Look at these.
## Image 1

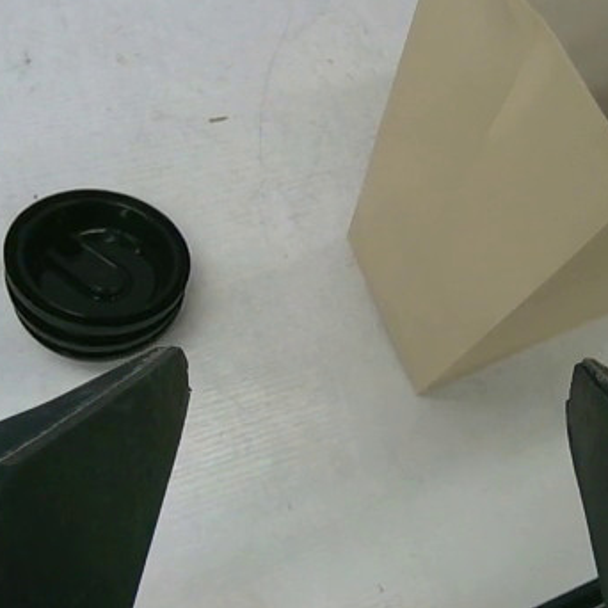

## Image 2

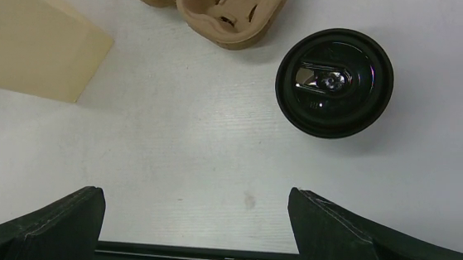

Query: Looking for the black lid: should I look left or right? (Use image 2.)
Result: right
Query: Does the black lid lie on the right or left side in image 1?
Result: left
